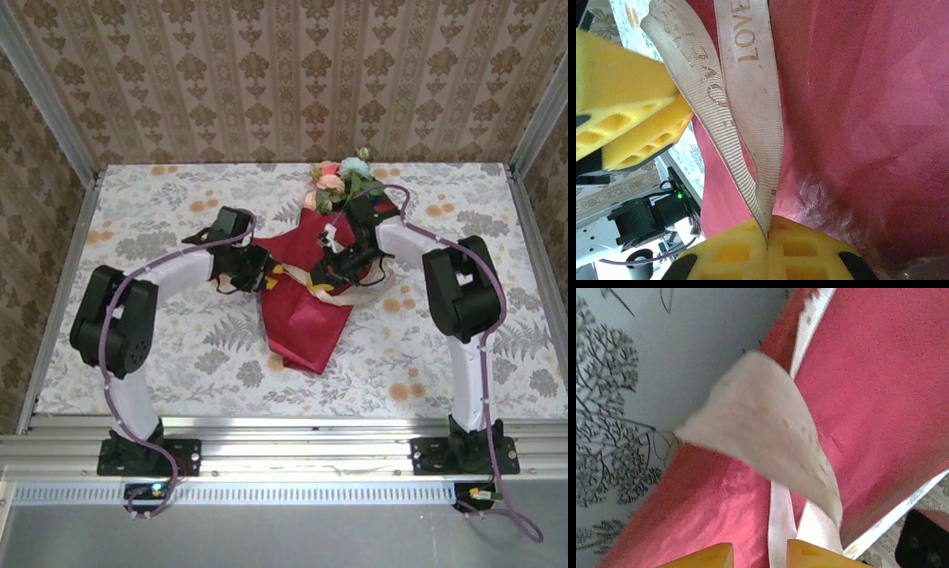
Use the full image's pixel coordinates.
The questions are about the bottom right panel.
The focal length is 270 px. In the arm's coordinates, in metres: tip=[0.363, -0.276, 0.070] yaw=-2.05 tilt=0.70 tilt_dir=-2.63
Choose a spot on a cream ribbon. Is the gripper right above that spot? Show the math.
Cream ribbon: pixel (764, 434)
Spot straight below the gripper: (700, 475)
Error right in the picture ≈ 0.021 m
Error up in the picture ≈ 0.027 m
Picture right, in the arm's axes = (cos(yaw), sin(yaw)) = (cos(-2.05), sin(-2.05)) = (-0.461, -0.887)
Picture up, in the arm's axes = (-sin(yaw), cos(yaw)) = (0.887, -0.461)
Move = error right × picture right + error up × picture up = 0.021 × (-0.461, -0.887) + 0.027 × (0.887, -0.461) = (0.014, -0.031) m
New position = tip + move = (0.363, -0.276) + (0.014, -0.031) = (0.377, -0.307) m
Distance to move = √(0.014² + (-0.031)²) = 0.034 m
Lined up (within 0.02 m)? 0.034 ≥ 0.02, so no
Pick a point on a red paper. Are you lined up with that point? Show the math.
Red paper: pixel (889, 392)
Spot straight below the gripper: (700, 475)
Error right in the picture ≈ 0.104 m
Error up in the picture ≈ 0.010 m
Picture right, in the arm's axes = (cos(yaw), sin(yaw)) = (cos(-2.05), sin(-2.05)) = (-0.461, -0.887)
Picture up, in the arm's axes = (-sin(yaw), cos(yaw)) = (0.887, -0.461)
Move = error right × picture right + error up × picture up = 0.104 × (-0.461, -0.887) + 0.010 × (0.887, -0.461) = (-0.039, -0.097) m
New position = tip + move = (0.363, -0.276) + (-0.039, -0.097) = (0.324, -0.373) m
Distance to move = √((-0.039)² + (-0.097)²) = 0.105 m
Lined up (within 0.02 m)? 0.105 ≥ 0.02, so no
